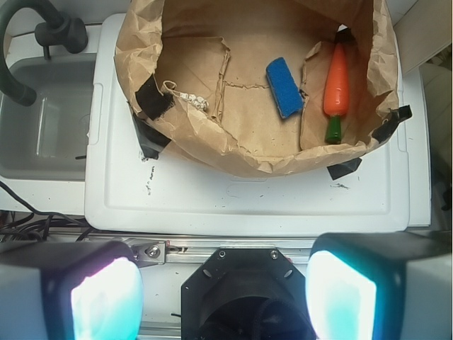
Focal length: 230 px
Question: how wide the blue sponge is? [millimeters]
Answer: 29 mm, roughly.

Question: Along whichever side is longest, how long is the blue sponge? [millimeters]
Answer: Somewhere around 72 mm.

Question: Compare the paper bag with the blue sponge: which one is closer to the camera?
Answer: I'd say the paper bag.

